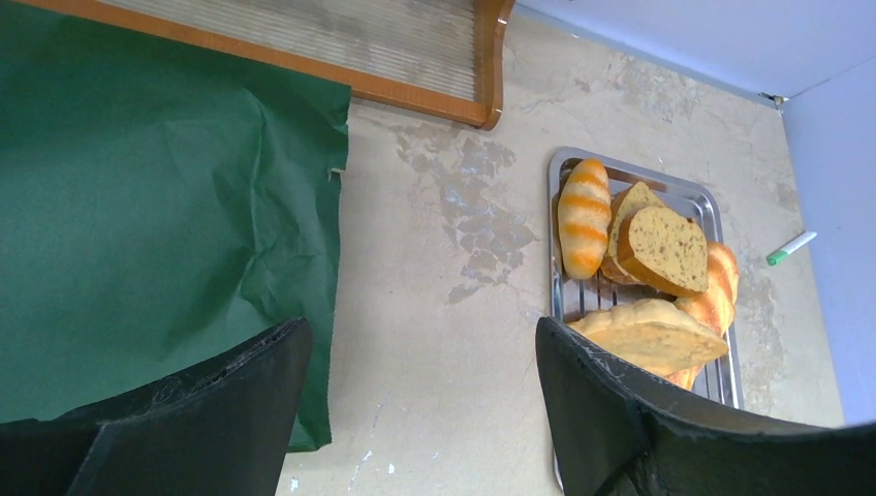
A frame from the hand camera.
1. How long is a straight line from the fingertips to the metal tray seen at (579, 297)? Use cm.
33.0 centimetres
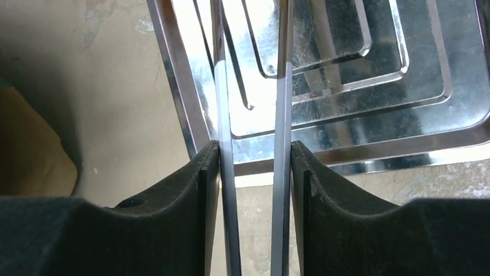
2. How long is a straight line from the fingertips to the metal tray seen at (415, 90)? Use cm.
12.8 centimetres
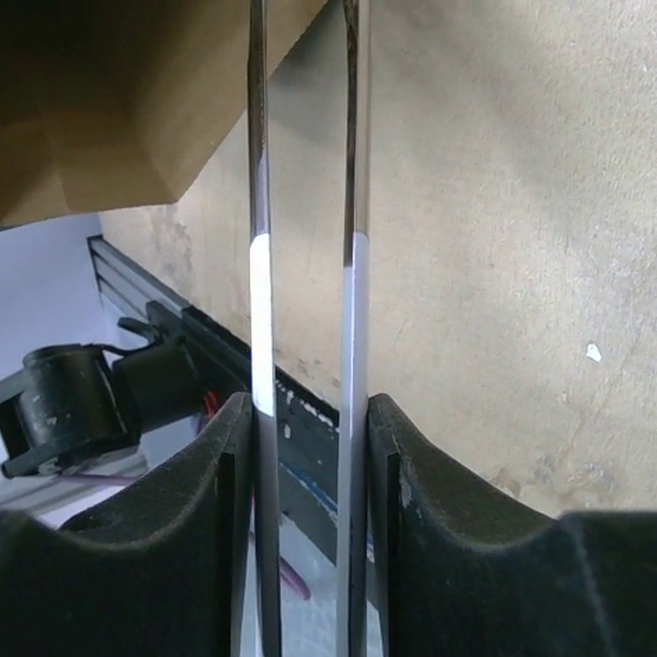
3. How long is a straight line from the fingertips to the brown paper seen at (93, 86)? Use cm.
17.9 centimetres
